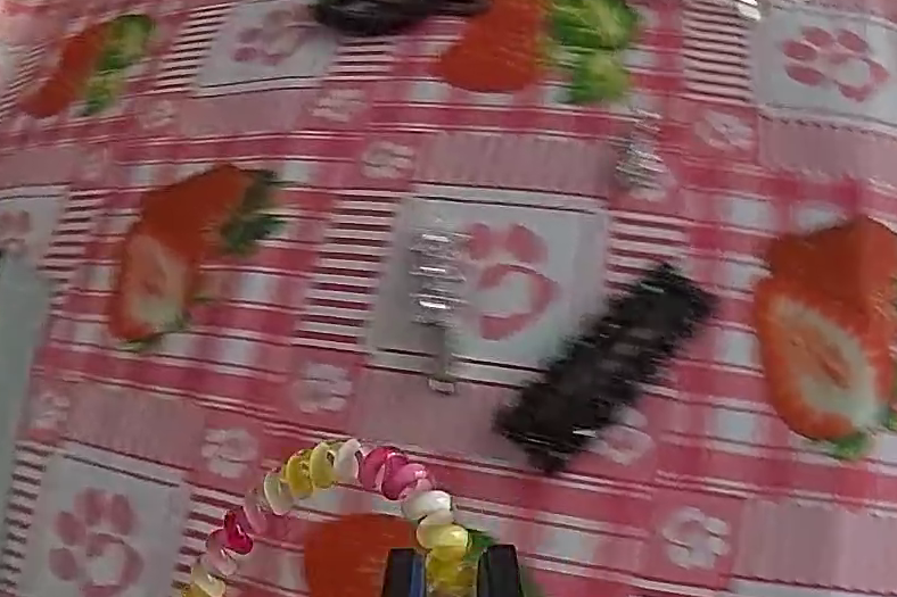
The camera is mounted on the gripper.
Question: Consider two statements: the black hair clip located at [607, 371] is to the right of the black scrunchie, and the black hair clip located at [607, 371] is to the left of the black scrunchie. Which statement holds, the first claim or the second claim?
Answer: the first claim

Question: If this photo were mirrored by mistake, on which side of the black scrunchie would the black hair clip located at [607, 371] appear, left or right?
Answer: left

